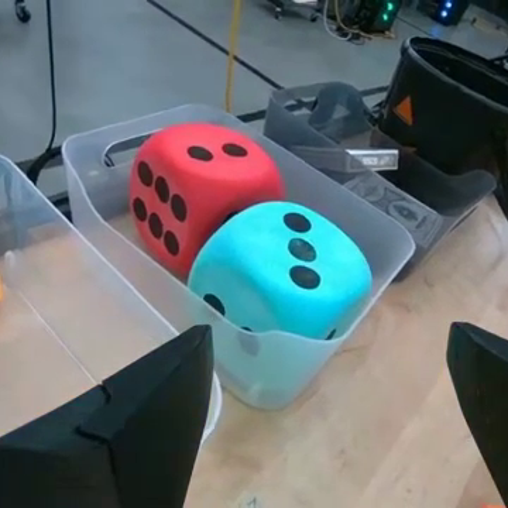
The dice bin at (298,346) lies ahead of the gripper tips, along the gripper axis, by 4 in.
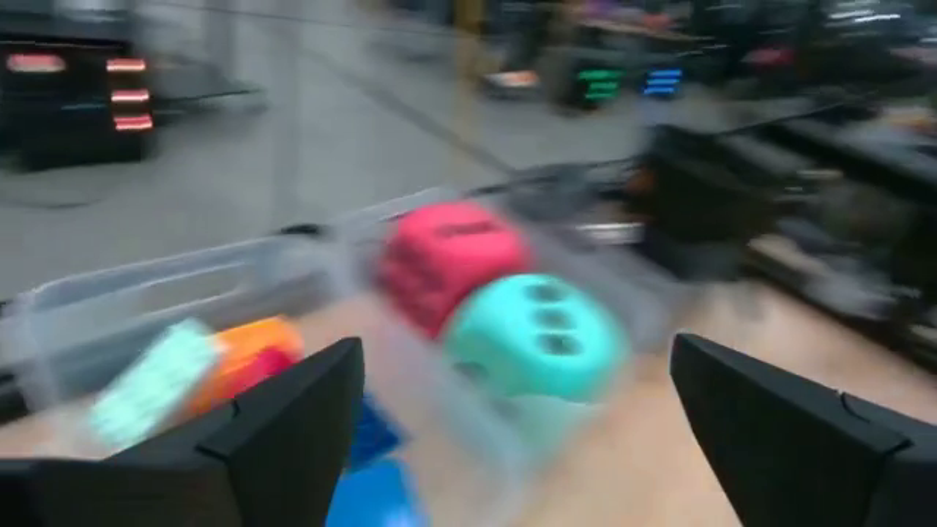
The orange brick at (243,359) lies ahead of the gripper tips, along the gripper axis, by 5 in.
